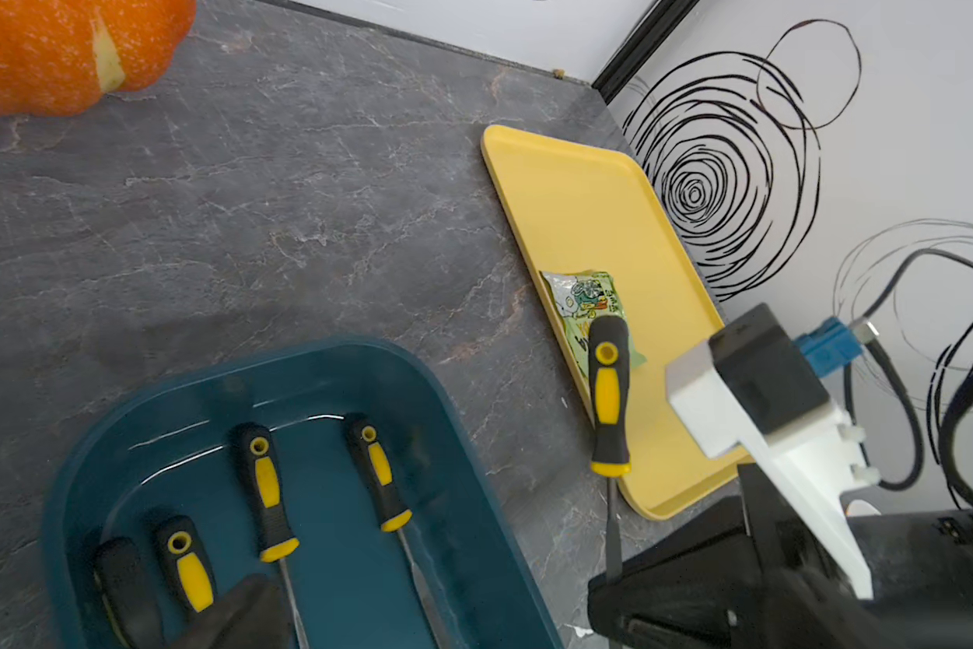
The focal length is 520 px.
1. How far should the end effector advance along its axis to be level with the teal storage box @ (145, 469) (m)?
The teal storage box @ (145, 469): 0.116 meters.
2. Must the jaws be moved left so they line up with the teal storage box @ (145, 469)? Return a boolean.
True
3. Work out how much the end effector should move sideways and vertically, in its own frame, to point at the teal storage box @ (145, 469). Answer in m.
It's 0.173 meters to the left and 0.084 meters down.
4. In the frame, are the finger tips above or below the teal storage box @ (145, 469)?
The finger tips appear below the teal storage box @ (145, 469) in the frame.
